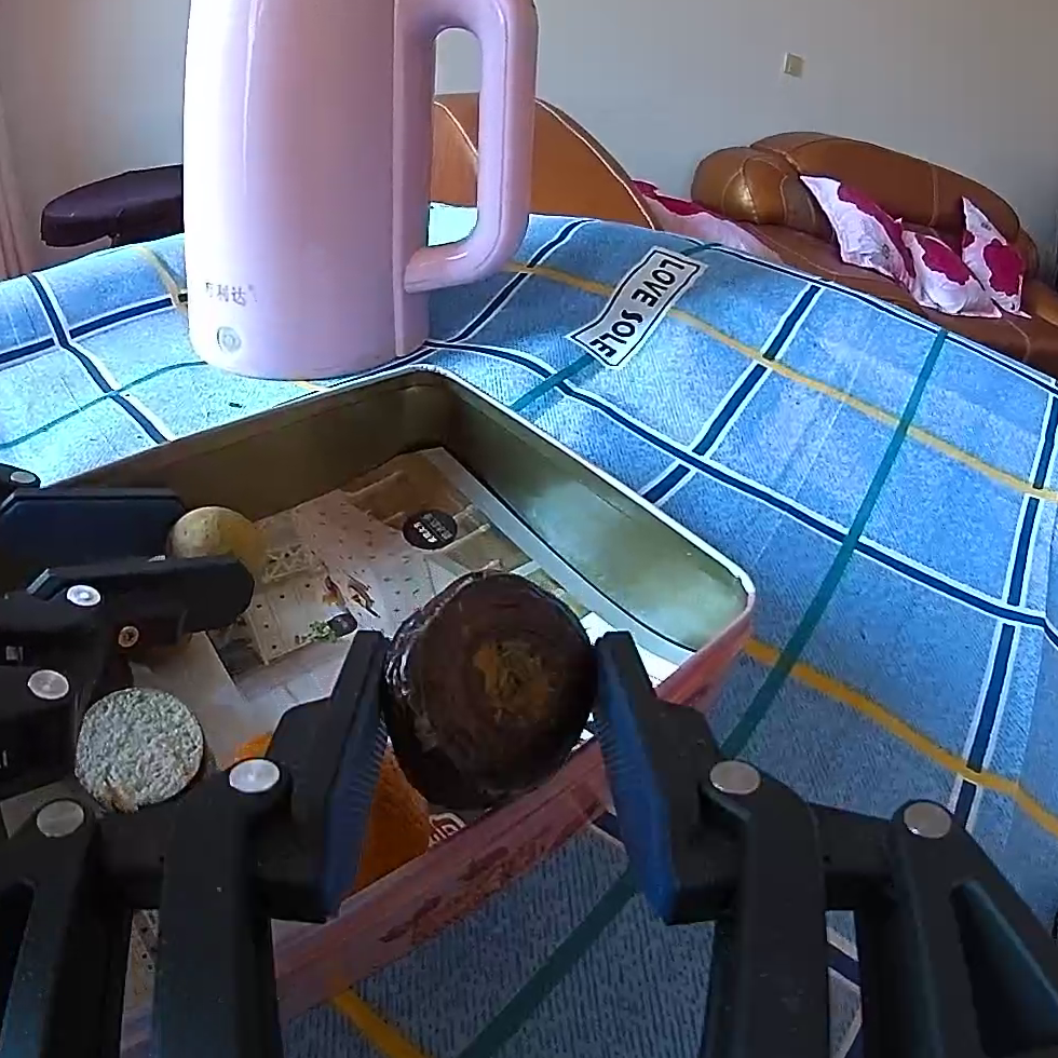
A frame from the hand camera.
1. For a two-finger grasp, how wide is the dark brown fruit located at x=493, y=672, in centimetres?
3.7
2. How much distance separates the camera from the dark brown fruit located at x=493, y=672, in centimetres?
10.3
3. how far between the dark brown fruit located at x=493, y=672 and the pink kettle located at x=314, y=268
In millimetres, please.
248
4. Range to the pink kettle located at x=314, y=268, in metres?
0.297
